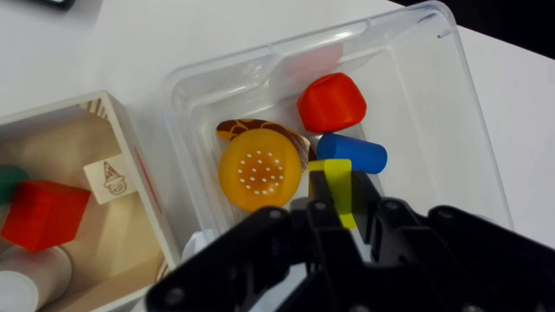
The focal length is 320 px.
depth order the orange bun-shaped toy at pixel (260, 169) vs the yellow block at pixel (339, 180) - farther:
The orange bun-shaped toy.
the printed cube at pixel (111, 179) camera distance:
22.9 centimetres.
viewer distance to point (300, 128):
30.3 centimetres.
